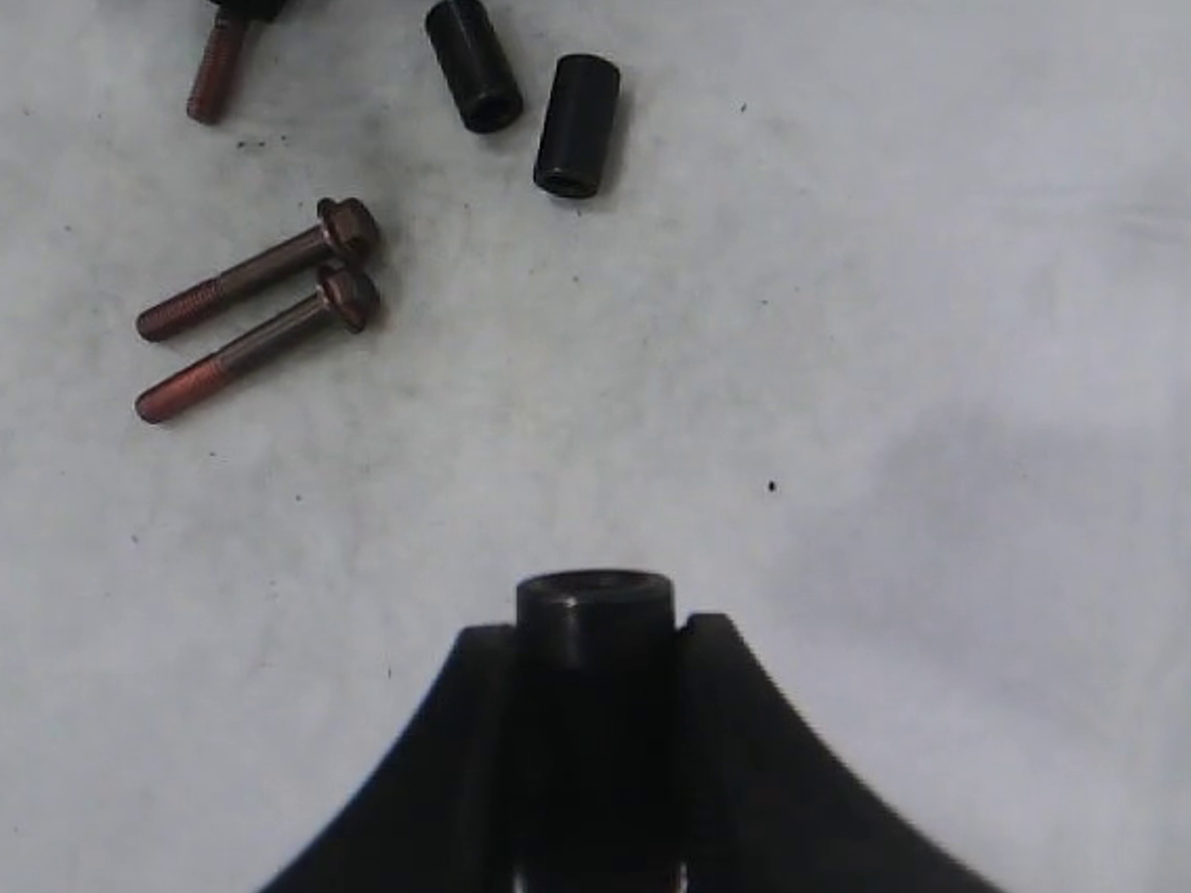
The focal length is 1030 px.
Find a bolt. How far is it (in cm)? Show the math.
Position in the image: (343, 299)
Opposite edges: (146, 391), (375, 286)
Size in pixels = √((375 - 146)² + (391 - 286)²) = 252 px
True size ≈ 6.9 cm
Distance from the camera = focal length · true size / size in pixels = 1030 · 6.9 / 252 = 28.2 cm
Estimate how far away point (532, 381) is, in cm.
26.5
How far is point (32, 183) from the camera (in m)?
0.30
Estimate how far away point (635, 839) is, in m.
0.10
